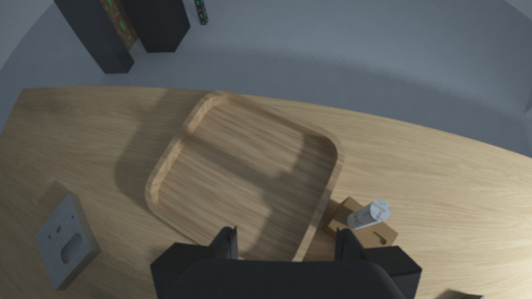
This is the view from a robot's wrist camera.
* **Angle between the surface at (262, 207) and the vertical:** 90°
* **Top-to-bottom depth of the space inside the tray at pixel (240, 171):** 21 mm
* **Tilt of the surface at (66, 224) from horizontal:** 0°
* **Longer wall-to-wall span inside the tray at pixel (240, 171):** 198 mm
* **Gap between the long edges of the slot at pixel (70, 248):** 26 mm
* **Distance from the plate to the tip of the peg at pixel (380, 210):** 70 mm
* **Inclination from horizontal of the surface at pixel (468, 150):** 0°
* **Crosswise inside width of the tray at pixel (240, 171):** 178 mm
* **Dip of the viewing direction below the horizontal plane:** 66°
